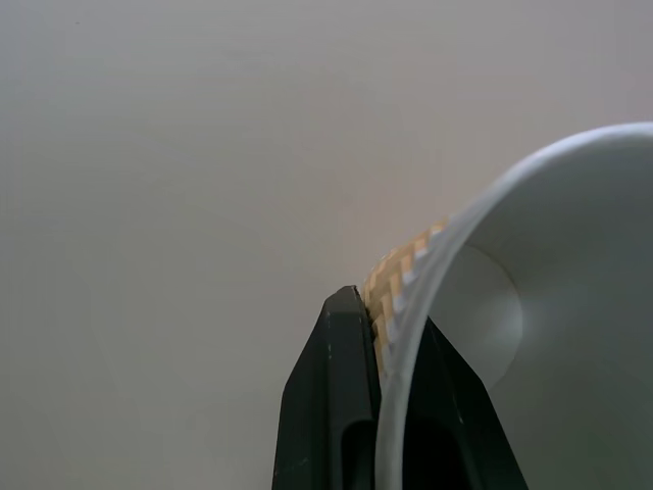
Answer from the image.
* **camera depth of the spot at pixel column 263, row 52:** 116 mm
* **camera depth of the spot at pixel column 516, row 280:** 118 mm
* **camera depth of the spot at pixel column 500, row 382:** 113 mm
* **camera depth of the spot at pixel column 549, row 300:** 112 mm
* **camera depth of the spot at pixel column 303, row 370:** 66 mm
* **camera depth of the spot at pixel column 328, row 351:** 66 mm
